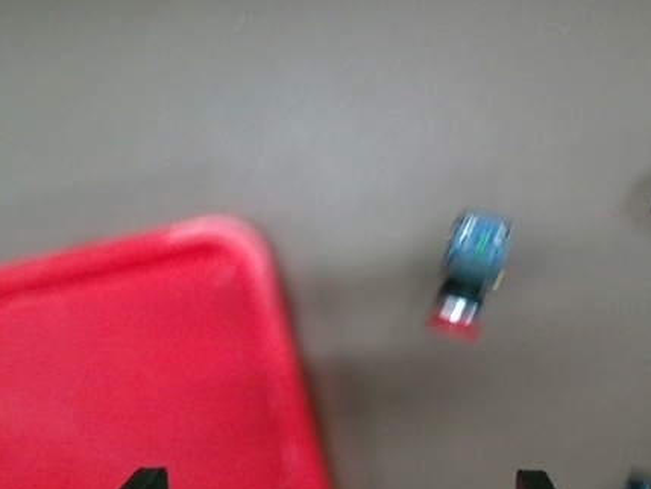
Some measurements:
A string stretched from the spot at pixel (x=618, y=100) to the red button at (x=468, y=277) would measure 6.3 inches.
The camera's distance to the red button at (x=468, y=277) comes out to 15.2 inches.
The estimated depth of the spot at pixel (x=58, y=104) from the camera is 16.1 inches.
Along the camera's viewing axis, the spot at pixel (x=41, y=479) is 17.1 inches out.
The 3D distance between the spot at pixel (x=41, y=479) and the spot at pixel (x=40, y=441) comes to 1.1 inches.
The estimated distance from the spot at pixel (x=578, y=363) to the spot at pixel (x=58, y=104) is 15.9 inches.
